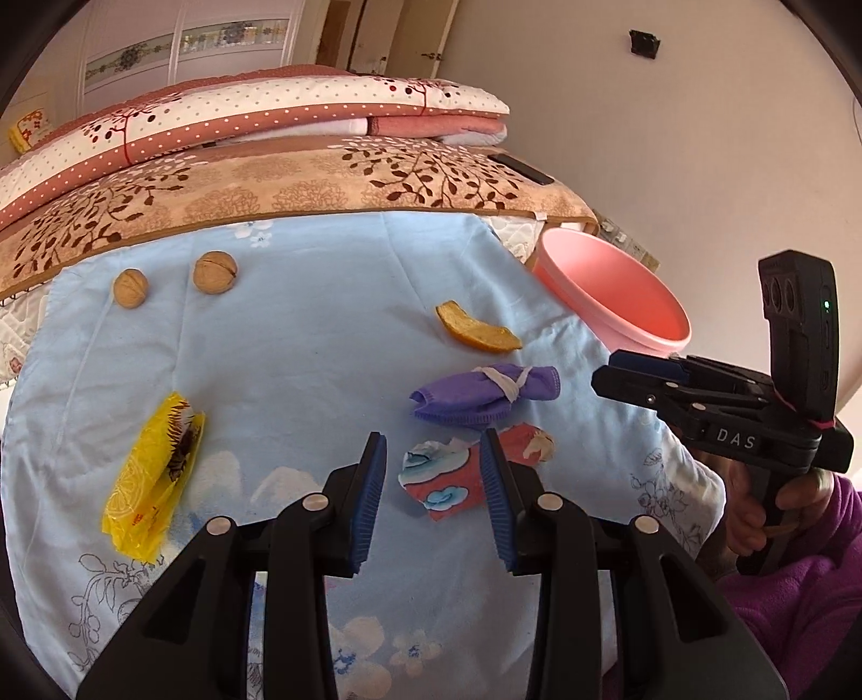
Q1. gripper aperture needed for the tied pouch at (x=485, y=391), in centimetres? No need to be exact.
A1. 3 cm.

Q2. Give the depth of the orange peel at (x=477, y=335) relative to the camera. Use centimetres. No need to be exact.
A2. 25 cm.

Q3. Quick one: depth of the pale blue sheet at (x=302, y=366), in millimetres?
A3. 204 mm.

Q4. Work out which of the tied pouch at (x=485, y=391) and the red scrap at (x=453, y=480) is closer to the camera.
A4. The red scrap.

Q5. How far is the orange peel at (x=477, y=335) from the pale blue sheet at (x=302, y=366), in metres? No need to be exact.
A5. 0.13 m.

